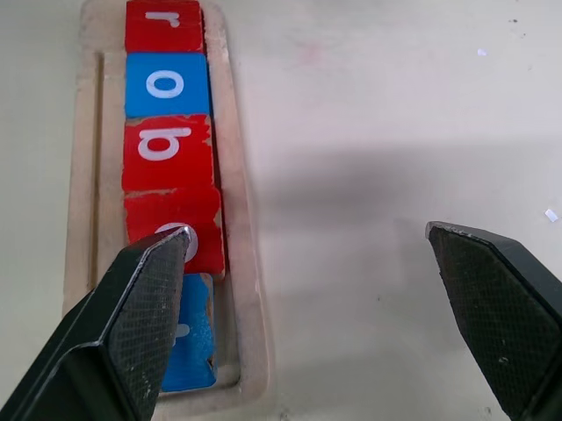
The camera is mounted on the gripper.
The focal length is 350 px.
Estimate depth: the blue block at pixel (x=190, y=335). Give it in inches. 3.8 in
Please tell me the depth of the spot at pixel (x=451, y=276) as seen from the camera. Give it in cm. 9.0 cm
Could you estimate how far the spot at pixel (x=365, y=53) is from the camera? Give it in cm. 16.3 cm
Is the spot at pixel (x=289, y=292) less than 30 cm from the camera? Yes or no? Yes
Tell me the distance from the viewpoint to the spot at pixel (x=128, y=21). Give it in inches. 5.4 in
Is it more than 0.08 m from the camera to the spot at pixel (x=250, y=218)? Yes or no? Yes
